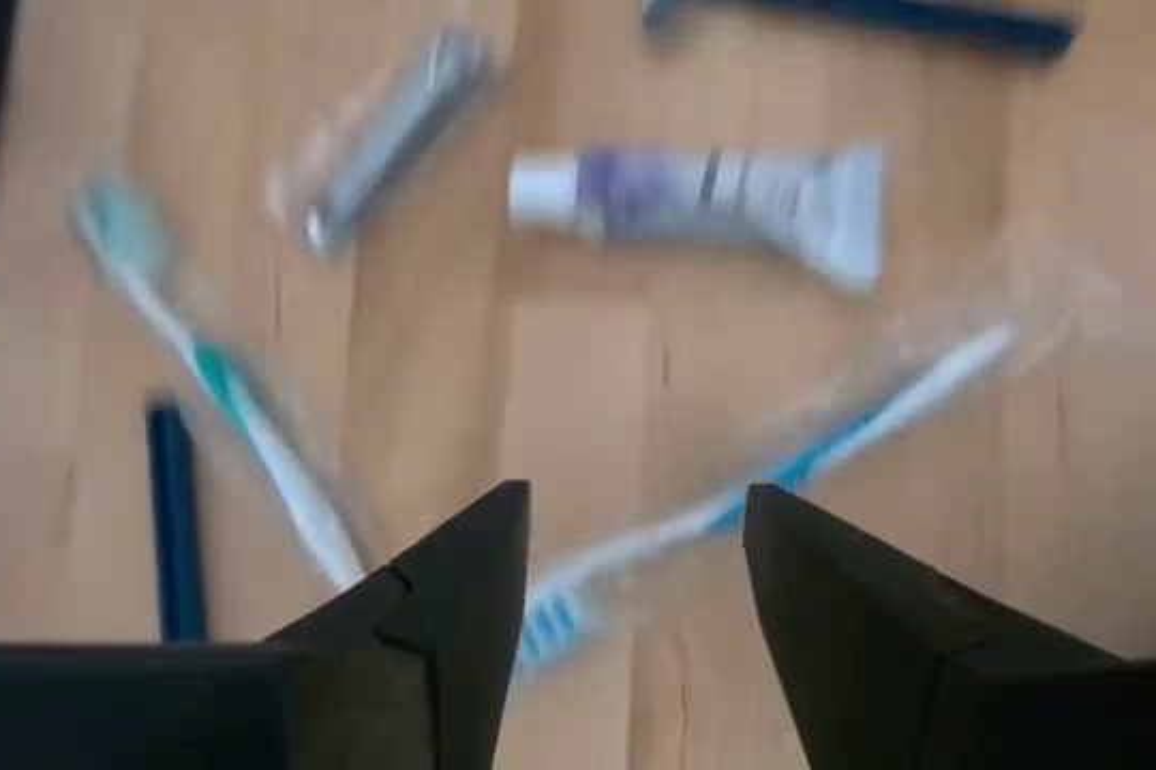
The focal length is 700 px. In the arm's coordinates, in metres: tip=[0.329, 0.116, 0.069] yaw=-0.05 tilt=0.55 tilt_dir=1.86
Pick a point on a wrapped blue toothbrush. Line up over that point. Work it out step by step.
Wrapped blue toothbrush: pixel (805, 448)
Where the gripper would land: (684, 504)
Gap right in the image: about 0.032 m
Gap up in the image: about 0.015 m
Image right, in the arm's axes = (cos(yaw), sin(yaw)) = (cos(-0.05), sin(-0.05)) = (0.999, -0.050)
Image up, in the arm's axes = (-sin(yaw), cos(yaw)) = (0.050, 0.999)
Move = gap right * image right + gap up * image up = 0.032 * (0.999, -0.050) + 0.015 * (0.050, 0.999) = (0.033, 0.013) m
Goal = tip + move = (0.329, 0.116) + (0.033, 0.013) = (0.362, 0.129) m
Distance to move = sqrt(0.033^2 + 0.013^2) = 0.035 m
Lined up before moving (within 0.02 m)? 0.035 >= 0.02, so no
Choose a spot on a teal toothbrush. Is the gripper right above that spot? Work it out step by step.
Teal toothbrush: pixel (227, 407)
Where the gripper would land: (684, 504)
Gap right in the image: about -0.133 m
Gap up in the image: about 0.028 m
Image right, in the arm's axes = (cos(yaw), sin(yaw)) = (cos(-0.05), sin(-0.05)) = (0.999, -0.050)
Image up, in the arm's axes = (-sin(yaw), cos(yaw)) = (0.050, 0.999)
Move = gap right * image right + gap up * image up = -0.133 * (0.999, -0.050) + 0.028 * (0.050, 0.999) = (-0.131, 0.035) m
Goal = tip + move = (0.329, 0.116) + (-0.131, 0.035) = (0.198, 0.151) m
Distance to move = sqrt((-0.131)^2 + 0.035^2) = 0.136 m
Lined up (within 0.02 m)? 0.136 >= 0.02, so no
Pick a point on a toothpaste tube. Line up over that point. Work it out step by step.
Toothpaste tube: pixel (698, 193)
Where the gripper would land: (684, 504)
Gap right in the image: about 0.007 m
Gap up in the image: about 0.078 m
Image right, in the arm's axes = (cos(yaw), sin(yaw)) = (cos(-0.05), sin(-0.05)) = (0.999, -0.050)
Image up, in the arm's axes = (-sin(yaw), cos(yaw)) = (0.050, 0.999)
Move = gap right * image right + gap up * image up = 0.007 * (0.999, -0.050) + 0.078 * (0.050, 0.999) = (0.011, 0.078) m
Goal = tip + move = (0.329, 0.116) + (0.011, 0.078) = (0.340, 0.194) m
Distance to move = sqrt(0.011^2 + 0.078^2) = 0.079 m
Lined up before moving (within 0.02 m)? 0.079 >= 0.02, so no
